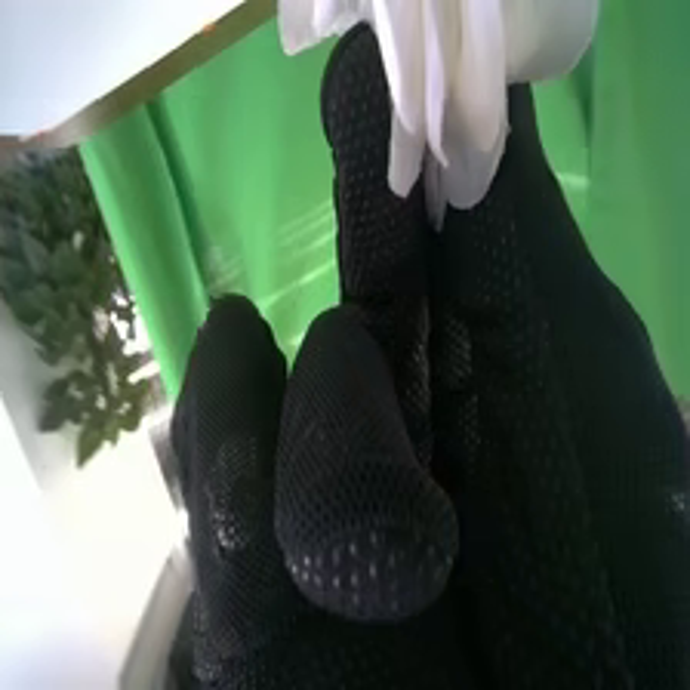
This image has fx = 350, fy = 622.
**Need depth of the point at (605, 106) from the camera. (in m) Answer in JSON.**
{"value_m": 1.036}

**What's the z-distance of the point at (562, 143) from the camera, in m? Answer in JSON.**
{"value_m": 1.100}

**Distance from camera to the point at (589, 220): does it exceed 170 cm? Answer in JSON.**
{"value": false}

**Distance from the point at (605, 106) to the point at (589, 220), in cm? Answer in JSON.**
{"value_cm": 19.4}

